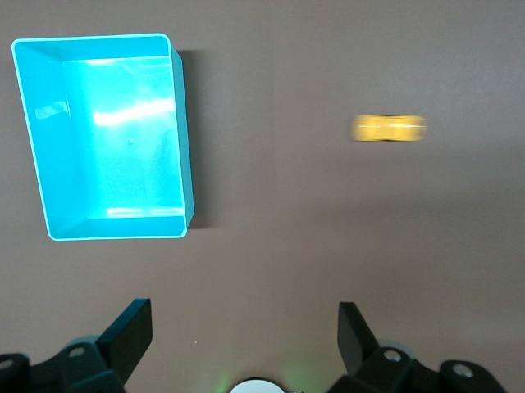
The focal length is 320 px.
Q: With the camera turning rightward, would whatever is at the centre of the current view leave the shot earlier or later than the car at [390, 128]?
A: earlier
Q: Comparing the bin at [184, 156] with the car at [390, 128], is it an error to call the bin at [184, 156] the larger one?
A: no
